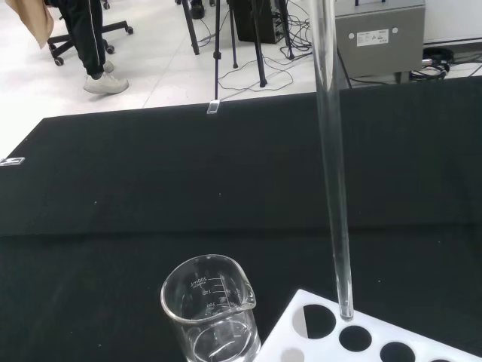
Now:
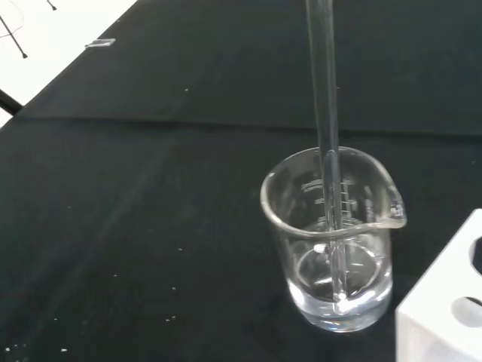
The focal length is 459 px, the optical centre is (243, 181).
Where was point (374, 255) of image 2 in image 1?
[246, 327]
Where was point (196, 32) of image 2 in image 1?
[100, 149]
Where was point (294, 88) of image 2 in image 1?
[186, 196]
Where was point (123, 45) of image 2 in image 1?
[32, 164]
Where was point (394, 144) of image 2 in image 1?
[261, 237]
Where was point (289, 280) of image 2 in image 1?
[187, 358]
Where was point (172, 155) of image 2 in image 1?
[87, 263]
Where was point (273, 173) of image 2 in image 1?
[168, 279]
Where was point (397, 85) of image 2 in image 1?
[262, 190]
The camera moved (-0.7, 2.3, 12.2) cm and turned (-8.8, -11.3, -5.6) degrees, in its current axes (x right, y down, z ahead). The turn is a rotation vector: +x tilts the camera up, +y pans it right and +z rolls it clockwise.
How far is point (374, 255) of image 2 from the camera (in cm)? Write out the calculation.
In image 1: (246, 327)
Lens distortion: small
Without the rotation = (246, 327) rotated by (8.8, 11.3, 5.6) degrees = (325, 258)
Disparity in x = 325 - 374 = -49 px
Pixels from centre = 325 - 243 = 82 px
Depth = (focal length * move right - pixels from centre * move ahead) / disparity = (459 * (-0.7) - 82 * 12.2) / (-49) = (-321.3 - 1000.4) / (-49) = -1321.7 / (-49) = 27.0 cm
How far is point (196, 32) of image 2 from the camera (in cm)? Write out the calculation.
In image 1: (100, 149)
Lens distortion: small
Without the rotation = (100, 149) rotated by (8.8, 11.3, 5.6) degrees = (200, 70)
Disparity in y = 70 - 32 = 38 px
Pixels from centre = 70 - 181 = -111 px
Depth = (focal length * move down - pixels from centre * move ahead) / disparity = (459 * 2.3 - (-111) * 12.2) / 38 = (1055.7 - (-1354.2)) / 38 = 2409.9 / 38 = 63.4 cm
